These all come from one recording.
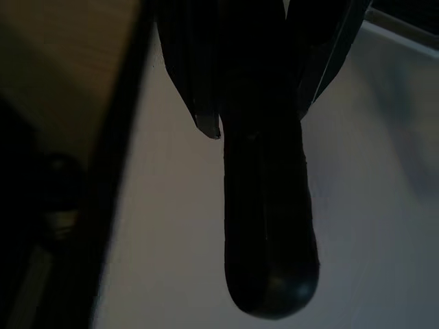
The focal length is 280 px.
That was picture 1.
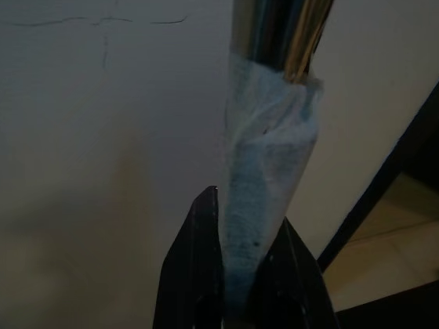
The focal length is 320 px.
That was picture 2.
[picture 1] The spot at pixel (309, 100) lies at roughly 3 inches from the camera.
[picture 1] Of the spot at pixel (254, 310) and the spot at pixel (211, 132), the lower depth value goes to the spot at pixel (254, 310).
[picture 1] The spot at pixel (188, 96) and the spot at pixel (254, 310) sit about 2 inches from each other.
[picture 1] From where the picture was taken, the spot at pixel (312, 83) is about 3 inches away.
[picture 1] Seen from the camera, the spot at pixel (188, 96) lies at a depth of 3 inches.
